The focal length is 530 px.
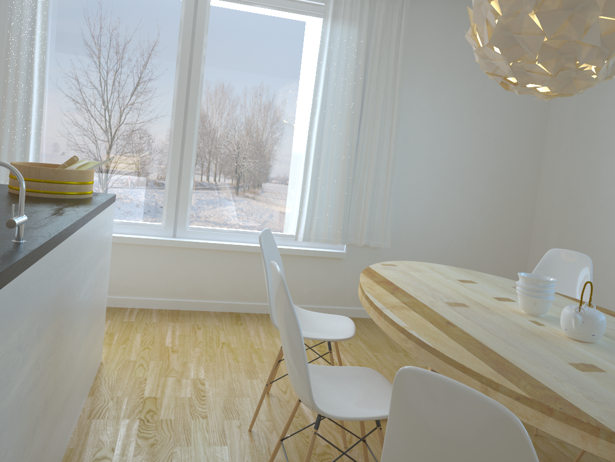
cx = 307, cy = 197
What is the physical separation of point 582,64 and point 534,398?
3.67 feet

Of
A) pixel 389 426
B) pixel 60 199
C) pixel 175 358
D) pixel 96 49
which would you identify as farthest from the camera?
pixel 96 49

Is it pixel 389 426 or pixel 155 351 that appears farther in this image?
pixel 155 351

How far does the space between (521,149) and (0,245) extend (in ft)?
13.8

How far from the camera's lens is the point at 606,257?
386 centimetres

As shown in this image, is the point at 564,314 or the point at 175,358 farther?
the point at 175,358

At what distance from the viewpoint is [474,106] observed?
447 cm

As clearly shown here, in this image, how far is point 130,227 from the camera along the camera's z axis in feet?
13.2

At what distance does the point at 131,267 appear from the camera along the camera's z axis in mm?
3988

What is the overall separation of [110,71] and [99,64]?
0.30 ft

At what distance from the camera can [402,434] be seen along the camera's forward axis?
42.0 inches

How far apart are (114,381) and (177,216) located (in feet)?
5.21

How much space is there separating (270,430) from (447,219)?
263 cm

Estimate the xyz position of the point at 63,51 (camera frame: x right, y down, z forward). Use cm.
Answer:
(-176, -105, 383)

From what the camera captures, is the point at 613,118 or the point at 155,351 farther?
the point at 613,118

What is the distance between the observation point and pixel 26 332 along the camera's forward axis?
54.2 inches

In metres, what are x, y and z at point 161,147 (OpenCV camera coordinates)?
(-1.11, -0.38, 4.04)

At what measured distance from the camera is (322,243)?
14.3ft

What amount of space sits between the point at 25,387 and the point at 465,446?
1143 millimetres

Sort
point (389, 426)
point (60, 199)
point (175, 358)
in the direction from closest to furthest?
point (389, 426), point (60, 199), point (175, 358)

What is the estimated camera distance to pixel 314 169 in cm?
413

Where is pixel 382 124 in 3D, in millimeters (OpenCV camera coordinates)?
(597, -584, 4247)

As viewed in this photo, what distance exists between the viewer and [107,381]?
2.76 metres
